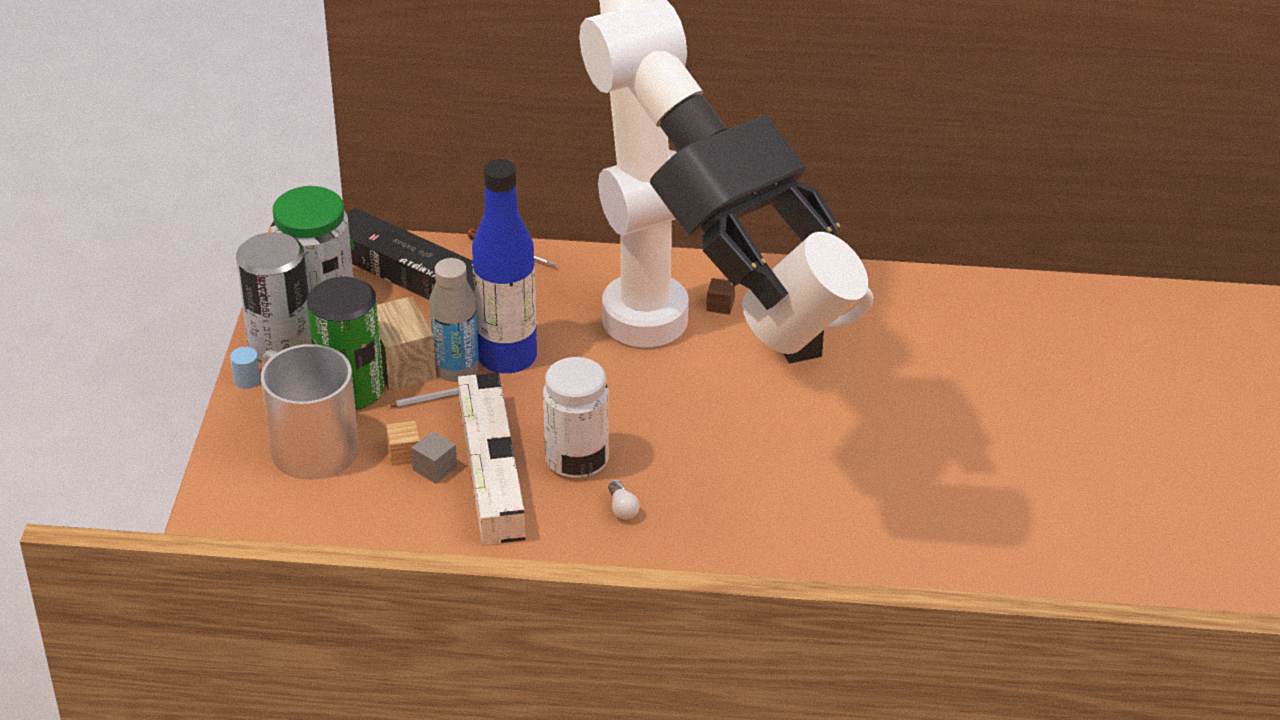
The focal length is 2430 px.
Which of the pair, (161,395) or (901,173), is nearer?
(901,173)

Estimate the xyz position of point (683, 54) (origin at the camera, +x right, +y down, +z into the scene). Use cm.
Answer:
(3.8, -26.6, 211.2)

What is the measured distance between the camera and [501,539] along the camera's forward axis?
87.87 inches

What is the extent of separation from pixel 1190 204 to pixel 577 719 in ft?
4.252

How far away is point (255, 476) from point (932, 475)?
0.643 m

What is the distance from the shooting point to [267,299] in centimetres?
236.4

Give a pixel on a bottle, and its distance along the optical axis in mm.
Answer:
(504, 277), 2334 mm

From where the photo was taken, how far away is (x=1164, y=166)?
2.879 metres

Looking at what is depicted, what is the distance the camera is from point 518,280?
2342 mm

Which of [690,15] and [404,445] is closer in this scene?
[404,445]

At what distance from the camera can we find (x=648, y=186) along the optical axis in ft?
7.654

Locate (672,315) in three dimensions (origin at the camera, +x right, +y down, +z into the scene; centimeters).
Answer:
(3.3, -4.5, 243.1)

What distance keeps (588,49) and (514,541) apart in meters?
0.459

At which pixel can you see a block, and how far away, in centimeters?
[401, 441], 229.7 centimeters

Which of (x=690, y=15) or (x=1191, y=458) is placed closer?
(x=1191, y=458)

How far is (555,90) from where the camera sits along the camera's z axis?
2892mm

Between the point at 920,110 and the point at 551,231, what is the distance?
1.615 feet

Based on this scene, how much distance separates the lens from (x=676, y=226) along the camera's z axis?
300.9cm

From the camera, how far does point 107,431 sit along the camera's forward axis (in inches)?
143.72
